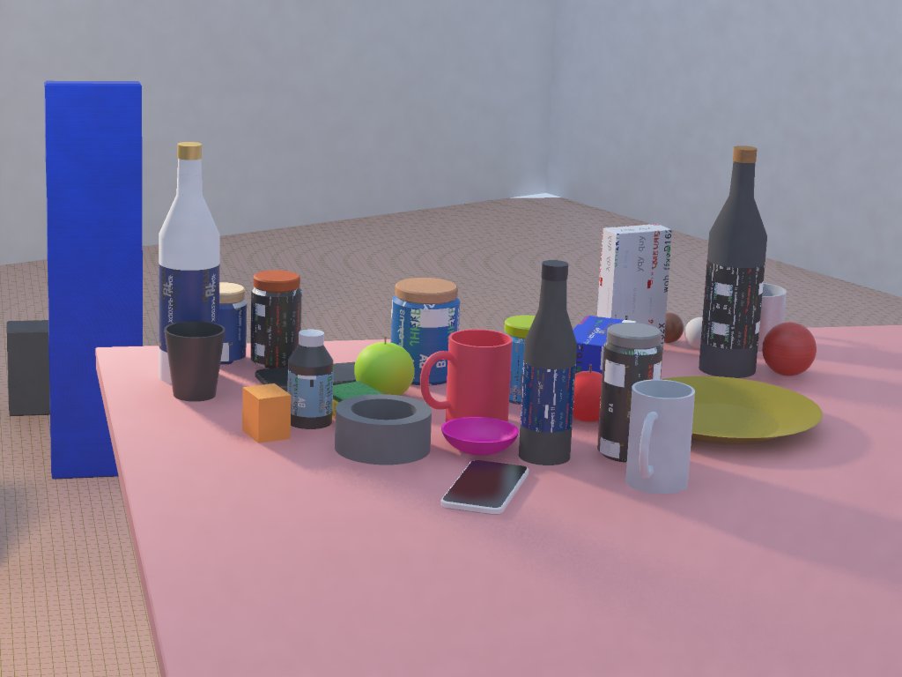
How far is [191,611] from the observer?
1866 mm

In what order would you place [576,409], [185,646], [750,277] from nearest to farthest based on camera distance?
[185,646]
[576,409]
[750,277]

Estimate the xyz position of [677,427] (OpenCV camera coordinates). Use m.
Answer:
(0.249, 0.098, 2.195)

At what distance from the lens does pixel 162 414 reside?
2.404 meters

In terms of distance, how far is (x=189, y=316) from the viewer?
8.172 feet

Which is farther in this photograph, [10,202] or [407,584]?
[10,202]

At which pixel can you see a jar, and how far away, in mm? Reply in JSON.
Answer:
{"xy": [425, 322], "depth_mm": 2525}

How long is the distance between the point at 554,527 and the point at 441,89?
502.0cm

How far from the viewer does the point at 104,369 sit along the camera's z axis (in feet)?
8.416

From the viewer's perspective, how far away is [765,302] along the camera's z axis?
2.743m

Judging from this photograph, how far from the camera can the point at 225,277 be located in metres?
6.082

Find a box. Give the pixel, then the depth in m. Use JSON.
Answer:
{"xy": [635, 274], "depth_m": 2.674}

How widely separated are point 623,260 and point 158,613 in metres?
1.010

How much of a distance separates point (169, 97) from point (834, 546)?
179.03 inches

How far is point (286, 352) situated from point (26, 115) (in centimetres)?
367.8

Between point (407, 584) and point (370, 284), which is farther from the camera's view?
point (370, 284)

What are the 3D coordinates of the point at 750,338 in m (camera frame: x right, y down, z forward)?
(0.395, -0.001, 2.632)

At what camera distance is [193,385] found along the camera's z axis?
2448 millimetres

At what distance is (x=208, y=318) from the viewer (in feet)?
8.212
